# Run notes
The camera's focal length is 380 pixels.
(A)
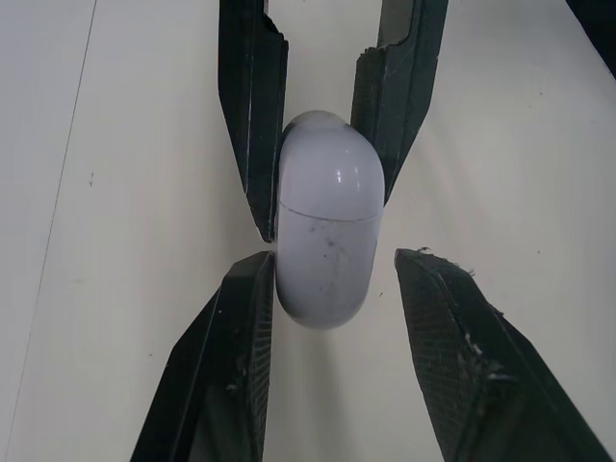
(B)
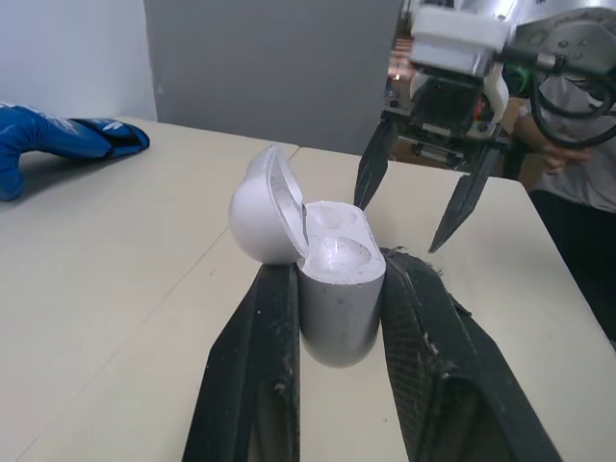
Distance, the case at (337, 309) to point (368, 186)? Around 184 millimetres
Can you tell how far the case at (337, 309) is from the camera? Around 80 millimetres
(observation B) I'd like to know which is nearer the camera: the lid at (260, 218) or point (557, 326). The lid at (260, 218)
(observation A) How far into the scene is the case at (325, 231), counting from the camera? Around 75 millimetres
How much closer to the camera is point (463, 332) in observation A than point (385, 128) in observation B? 191 millimetres
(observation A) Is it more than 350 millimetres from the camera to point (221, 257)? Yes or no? No
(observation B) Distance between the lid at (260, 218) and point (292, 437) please Around 42 millimetres
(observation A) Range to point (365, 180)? Around 77 millimetres
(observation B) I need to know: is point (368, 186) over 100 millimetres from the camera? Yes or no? Yes
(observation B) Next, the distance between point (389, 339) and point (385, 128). Around 200 millimetres
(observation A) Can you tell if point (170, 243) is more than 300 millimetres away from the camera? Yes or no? No
